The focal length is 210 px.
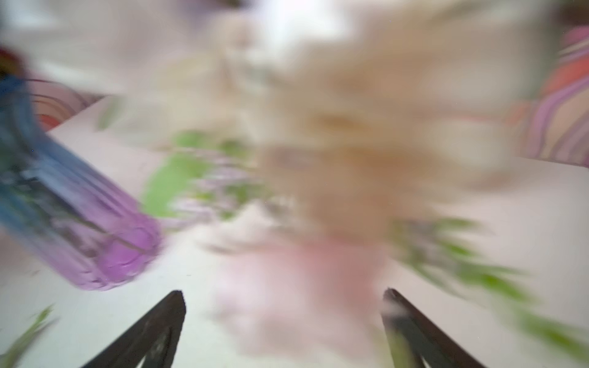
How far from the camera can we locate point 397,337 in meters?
0.09

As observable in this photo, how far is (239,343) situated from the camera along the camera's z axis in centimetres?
22.0

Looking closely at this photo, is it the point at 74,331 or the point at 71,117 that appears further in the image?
the point at 71,117

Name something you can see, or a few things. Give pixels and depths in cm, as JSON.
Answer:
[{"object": "pale vase", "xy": [98, 221], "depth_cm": 22.1}]

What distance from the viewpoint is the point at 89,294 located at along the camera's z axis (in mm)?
254

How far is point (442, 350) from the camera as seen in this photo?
63 mm

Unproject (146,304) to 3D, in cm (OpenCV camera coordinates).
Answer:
(-16.3, 13.5, 24.6)

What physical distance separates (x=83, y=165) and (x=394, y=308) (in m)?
0.28

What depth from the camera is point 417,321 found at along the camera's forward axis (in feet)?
0.24

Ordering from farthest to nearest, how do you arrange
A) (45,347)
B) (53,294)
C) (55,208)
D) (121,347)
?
(53,294), (45,347), (55,208), (121,347)

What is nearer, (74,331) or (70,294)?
(74,331)

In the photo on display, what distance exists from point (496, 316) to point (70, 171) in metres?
0.46

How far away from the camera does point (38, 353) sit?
0.22 metres

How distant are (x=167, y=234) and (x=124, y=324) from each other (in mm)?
104

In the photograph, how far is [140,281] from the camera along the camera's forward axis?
261mm

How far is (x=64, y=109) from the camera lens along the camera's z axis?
54.5 cm

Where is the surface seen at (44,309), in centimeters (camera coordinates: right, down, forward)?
(-28.5, 14.2, 24.6)

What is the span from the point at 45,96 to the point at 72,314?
54.6 centimetres
